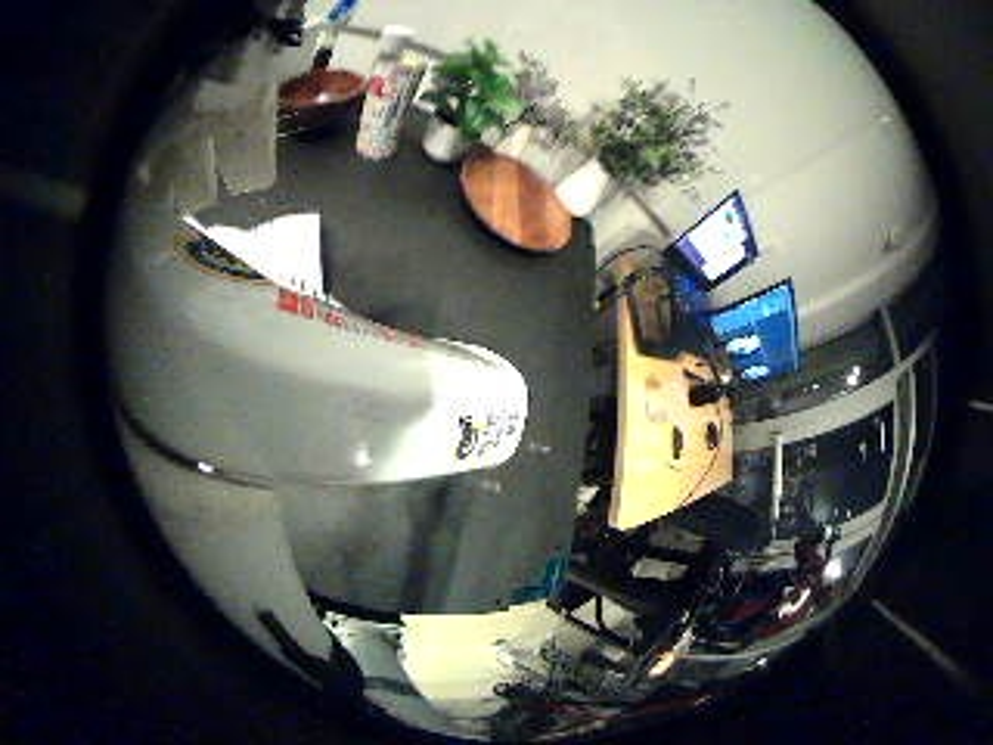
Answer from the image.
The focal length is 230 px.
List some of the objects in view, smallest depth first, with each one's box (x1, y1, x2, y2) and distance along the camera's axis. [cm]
1. green potted plant: [559, 81, 720, 214], 33.3 cm
2. round wooden plate: [462, 152, 571, 251], 41.9 cm
3. computer monitor: [673, 192, 757, 289], 50.7 cm
4. wooden desk: [608, 301, 732, 531], 52.2 cm
5. black computer mouse: [704, 422, 720, 450], 72.5 cm

